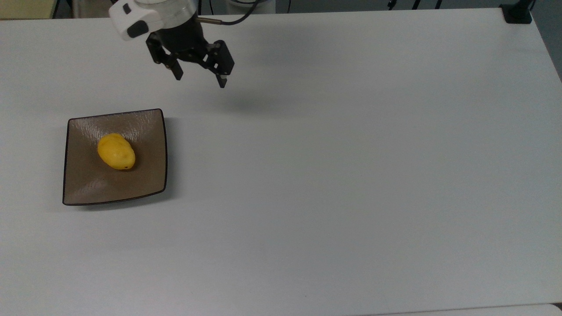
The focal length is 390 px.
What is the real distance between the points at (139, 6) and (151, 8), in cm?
2.2
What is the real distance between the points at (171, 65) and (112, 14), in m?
0.163
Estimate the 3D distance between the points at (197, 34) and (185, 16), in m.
0.053
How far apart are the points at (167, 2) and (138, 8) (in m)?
0.046
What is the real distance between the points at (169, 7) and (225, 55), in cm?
13.9
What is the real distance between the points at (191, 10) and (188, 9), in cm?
0.8
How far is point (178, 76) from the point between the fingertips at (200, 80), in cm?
4.4
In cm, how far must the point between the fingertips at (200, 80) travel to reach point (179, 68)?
4.7
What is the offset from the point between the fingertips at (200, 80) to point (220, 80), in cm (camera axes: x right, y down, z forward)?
4.3, 0.8, -3.0
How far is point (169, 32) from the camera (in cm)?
60.5
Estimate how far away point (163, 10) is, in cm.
56.2
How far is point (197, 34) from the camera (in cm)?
63.7
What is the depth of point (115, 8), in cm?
58.3
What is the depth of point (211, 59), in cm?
69.5
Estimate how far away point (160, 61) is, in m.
0.725
